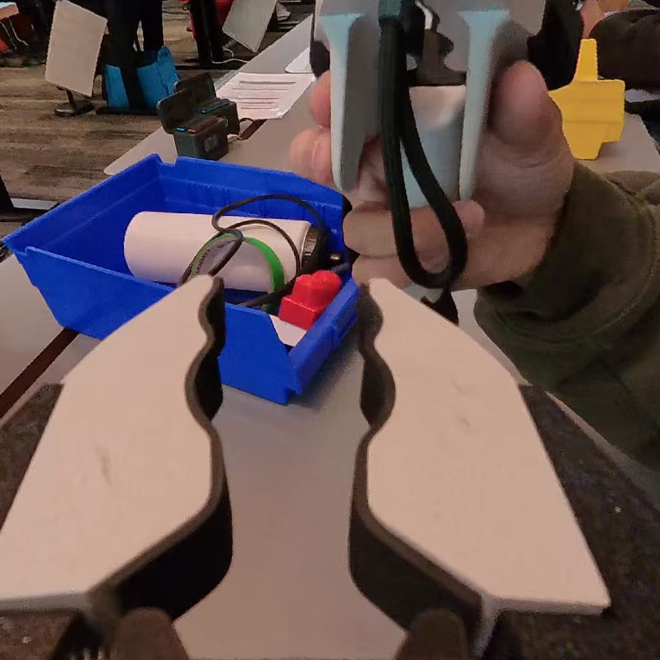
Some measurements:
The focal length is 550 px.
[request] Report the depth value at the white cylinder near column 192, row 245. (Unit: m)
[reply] 0.53
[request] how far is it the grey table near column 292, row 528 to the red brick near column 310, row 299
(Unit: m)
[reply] 0.18
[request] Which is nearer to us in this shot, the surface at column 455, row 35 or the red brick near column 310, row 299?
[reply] surface at column 455, row 35
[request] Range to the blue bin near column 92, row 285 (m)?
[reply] 0.45
